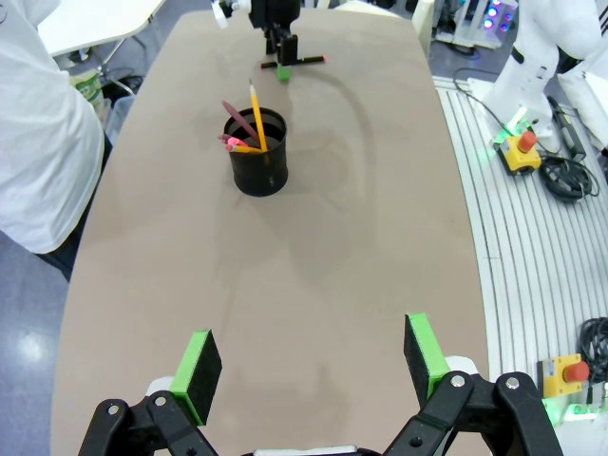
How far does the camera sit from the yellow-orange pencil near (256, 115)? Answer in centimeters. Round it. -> Its depth is about 41 cm.
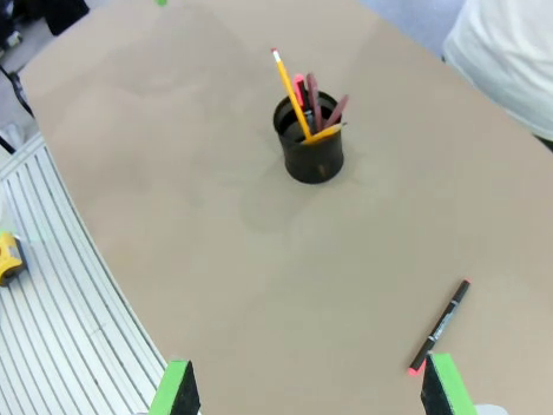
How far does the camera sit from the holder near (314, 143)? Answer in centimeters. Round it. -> Its depth is about 50 cm.
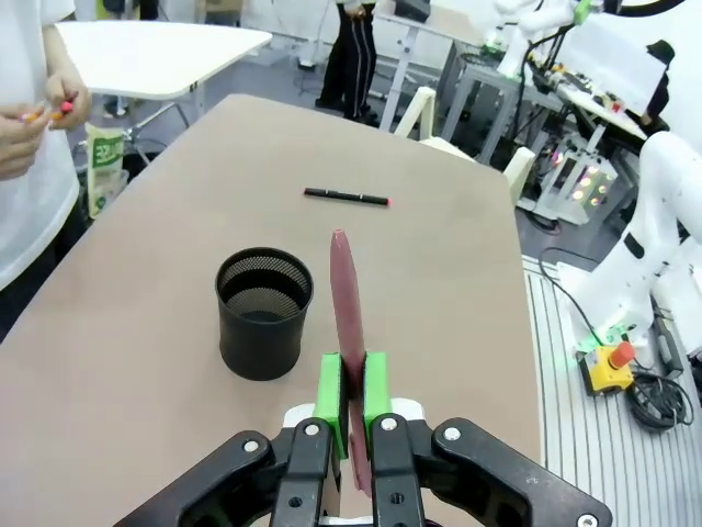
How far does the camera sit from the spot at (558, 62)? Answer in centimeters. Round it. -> Its depth is about 204 cm.
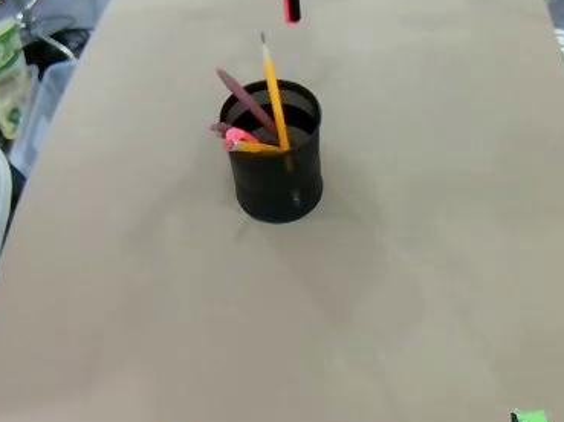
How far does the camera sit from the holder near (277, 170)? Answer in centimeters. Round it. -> Its depth is about 44 cm.
